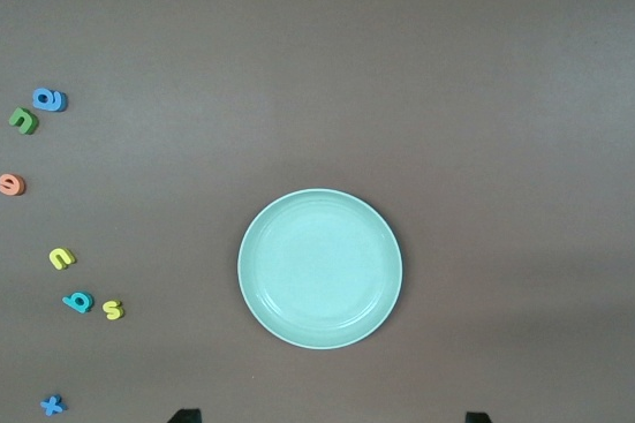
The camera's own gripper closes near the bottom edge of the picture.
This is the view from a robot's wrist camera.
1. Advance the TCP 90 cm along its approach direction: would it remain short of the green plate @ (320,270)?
no
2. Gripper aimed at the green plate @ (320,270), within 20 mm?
no
